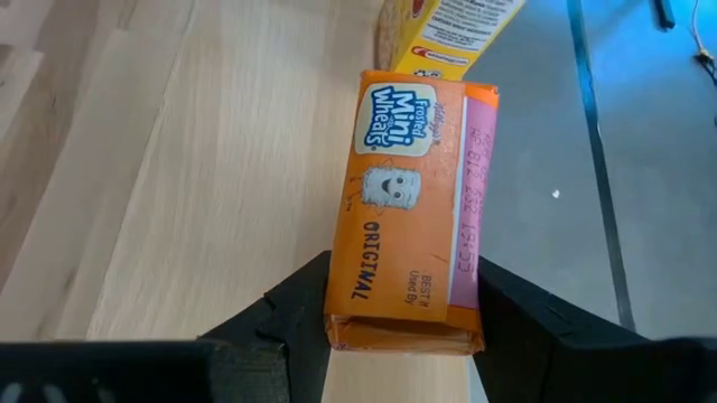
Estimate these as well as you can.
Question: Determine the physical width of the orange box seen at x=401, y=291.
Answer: 0.034 m

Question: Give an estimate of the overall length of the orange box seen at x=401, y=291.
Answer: 0.070 m

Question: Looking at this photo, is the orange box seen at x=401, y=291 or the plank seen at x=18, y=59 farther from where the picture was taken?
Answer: The plank

